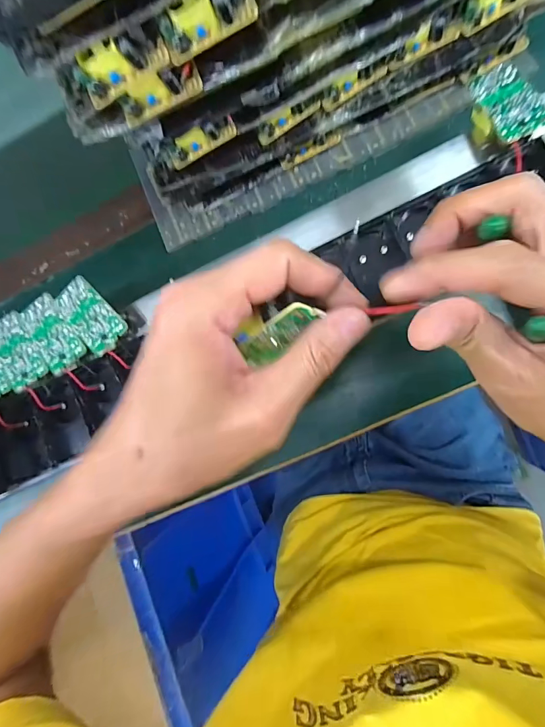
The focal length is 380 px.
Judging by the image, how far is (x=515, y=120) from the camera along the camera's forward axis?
24.0cm

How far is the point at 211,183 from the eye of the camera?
35.0cm

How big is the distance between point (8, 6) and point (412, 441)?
1.673 ft

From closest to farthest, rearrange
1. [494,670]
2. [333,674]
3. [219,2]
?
1. [219,2]
2. [494,670]
3. [333,674]

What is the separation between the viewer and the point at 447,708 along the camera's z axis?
0.228 meters

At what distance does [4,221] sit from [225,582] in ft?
1.958

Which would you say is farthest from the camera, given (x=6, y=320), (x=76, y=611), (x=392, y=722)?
(x=76, y=611)

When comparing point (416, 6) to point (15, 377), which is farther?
point (15, 377)

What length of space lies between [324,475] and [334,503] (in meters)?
0.036

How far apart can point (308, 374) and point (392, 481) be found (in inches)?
14.07

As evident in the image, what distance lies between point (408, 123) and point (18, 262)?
1.479 feet

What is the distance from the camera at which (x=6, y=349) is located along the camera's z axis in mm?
350

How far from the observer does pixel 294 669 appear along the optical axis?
311mm

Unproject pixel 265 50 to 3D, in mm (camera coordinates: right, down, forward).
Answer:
(-4, -229, 247)

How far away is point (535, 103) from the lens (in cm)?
23.7

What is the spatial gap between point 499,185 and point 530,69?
11.03 inches

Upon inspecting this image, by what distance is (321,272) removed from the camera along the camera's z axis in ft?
0.533

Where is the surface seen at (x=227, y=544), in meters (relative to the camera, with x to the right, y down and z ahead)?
(-0.069, 0.291, 0.686)

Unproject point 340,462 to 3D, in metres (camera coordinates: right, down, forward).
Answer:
(0.091, 0.121, 0.506)

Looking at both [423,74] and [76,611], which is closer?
[423,74]

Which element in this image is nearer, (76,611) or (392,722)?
(392,722)

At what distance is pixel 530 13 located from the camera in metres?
0.307

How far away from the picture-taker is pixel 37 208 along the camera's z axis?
49.6 cm
